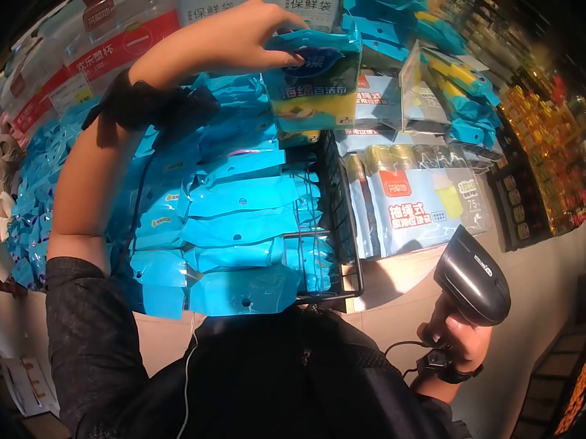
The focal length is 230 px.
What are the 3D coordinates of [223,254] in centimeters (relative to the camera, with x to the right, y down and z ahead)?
(-7.8, 3.9, 24.4)

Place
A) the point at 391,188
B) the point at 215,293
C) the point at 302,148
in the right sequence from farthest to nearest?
1. the point at 302,148
2. the point at 391,188
3. the point at 215,293

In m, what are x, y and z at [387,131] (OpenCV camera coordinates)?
(0.156, -0.148, 0.331)

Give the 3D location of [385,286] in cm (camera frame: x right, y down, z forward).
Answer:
(17.8, 12.8, 39.0)

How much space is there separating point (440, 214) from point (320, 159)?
0.914ft

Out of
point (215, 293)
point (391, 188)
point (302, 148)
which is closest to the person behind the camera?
point (215, 293)

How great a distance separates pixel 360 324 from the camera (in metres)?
1.321

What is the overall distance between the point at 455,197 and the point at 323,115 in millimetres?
225

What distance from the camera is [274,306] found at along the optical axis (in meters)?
0.224

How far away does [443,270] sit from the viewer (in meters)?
0.143

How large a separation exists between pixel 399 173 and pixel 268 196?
0.179 metres

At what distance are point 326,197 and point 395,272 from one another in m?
0.203

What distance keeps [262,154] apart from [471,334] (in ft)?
1.023

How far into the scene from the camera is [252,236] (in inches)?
9.48

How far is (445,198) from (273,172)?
245 mm

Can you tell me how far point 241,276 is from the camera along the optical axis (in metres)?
0.244

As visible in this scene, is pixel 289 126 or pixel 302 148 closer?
pixel 289 126

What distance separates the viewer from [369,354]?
252 millimetres

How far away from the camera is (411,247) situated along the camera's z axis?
253mm

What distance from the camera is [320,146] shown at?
471 mm

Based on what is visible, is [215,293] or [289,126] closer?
[215,293]

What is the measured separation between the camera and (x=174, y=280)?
0.228 metres
